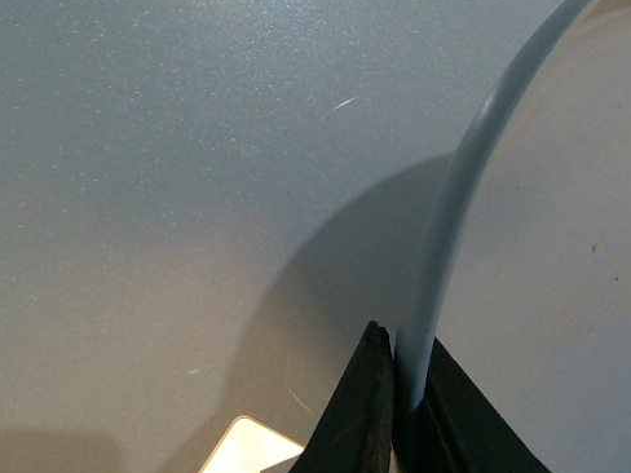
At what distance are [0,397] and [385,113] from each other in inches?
5.68

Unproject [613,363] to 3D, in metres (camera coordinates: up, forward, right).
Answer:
(-0.037, 0.145, 0.087)

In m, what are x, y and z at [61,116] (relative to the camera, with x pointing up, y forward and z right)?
(0.035, 0.153, -0.073)

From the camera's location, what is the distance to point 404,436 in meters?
0.084

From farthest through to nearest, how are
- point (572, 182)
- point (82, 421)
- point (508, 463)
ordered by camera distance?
1. point (82, 421)
2. point (572, 182)
3. point (508, 463)

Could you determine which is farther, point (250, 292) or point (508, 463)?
point (250, 292)

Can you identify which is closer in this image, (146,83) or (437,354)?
(437,354)

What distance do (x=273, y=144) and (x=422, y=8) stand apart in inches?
2.92

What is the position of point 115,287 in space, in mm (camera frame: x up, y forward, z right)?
(-15, 157, -59)

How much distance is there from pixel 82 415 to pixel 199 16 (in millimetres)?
125

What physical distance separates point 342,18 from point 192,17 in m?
0.049

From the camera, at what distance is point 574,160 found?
122 mm

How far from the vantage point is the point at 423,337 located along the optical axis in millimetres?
83

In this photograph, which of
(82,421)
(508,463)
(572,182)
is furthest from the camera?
(82,421)

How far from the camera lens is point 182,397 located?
0.162 meters

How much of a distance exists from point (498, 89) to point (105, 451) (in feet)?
0.483

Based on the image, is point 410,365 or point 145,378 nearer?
point 410,365

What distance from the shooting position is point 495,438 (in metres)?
0.070

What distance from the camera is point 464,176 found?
81mm

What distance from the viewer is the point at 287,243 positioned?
16.8 centimetres

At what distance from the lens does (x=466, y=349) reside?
11.8 cm

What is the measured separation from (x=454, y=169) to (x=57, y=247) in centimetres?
12.1

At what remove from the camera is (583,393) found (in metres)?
0.141
